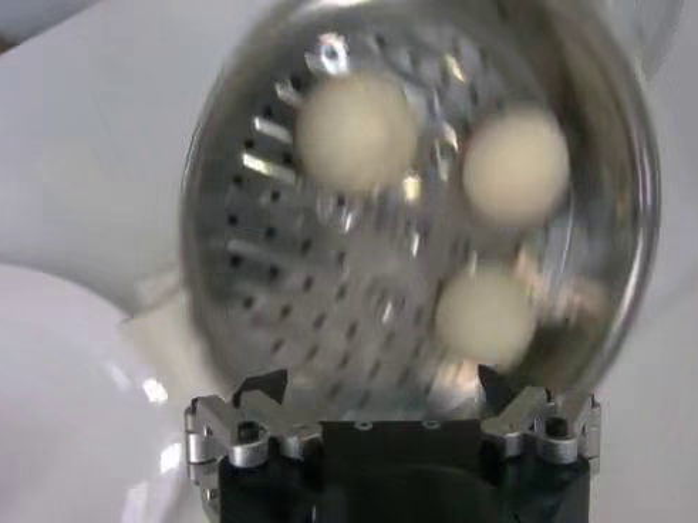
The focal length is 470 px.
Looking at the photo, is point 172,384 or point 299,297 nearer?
point 172,384

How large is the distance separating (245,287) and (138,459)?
24.5 cm

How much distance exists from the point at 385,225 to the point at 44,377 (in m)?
0.320

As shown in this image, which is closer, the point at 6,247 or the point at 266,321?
the point at 266,321

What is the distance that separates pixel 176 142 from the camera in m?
0.410

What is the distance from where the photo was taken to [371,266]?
1.056ft

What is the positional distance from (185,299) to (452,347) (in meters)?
0.192

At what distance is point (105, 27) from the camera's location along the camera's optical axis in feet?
1.256

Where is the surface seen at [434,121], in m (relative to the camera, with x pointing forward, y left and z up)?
(0.319, -0.058, 0.095)

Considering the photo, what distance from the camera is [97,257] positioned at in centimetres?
40.4

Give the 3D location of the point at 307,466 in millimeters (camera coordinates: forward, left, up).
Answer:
(145, 13, -64)

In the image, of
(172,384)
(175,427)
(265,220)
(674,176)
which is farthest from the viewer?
(674,176)

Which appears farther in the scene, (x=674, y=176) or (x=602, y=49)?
(x=674, y=176)

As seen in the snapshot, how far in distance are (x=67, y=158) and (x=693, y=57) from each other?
0.697 metres

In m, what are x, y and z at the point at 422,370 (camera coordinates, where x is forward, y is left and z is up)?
(0.347, -0.055, -0.081)

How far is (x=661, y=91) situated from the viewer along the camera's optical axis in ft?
1.821

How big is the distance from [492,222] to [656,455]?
43.0cm

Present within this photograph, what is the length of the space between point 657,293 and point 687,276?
0.056 meters

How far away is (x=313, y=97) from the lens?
10.93 inches

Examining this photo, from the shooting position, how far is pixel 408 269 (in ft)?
1.085

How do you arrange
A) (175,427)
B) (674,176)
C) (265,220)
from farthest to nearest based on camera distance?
(674,176) → (175,427) → (265,220)

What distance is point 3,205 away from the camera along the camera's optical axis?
37.9 cm

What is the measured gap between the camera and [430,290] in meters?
0.339
